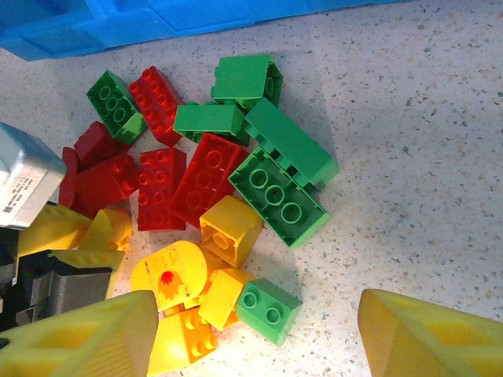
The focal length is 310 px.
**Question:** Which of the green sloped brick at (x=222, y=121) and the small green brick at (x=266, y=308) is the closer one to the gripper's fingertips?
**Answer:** small green brick

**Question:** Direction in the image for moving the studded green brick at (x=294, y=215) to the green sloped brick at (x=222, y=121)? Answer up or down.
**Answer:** up

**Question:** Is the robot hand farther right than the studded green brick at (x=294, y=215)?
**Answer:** No.

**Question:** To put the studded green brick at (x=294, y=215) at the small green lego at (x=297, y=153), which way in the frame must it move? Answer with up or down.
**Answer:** up

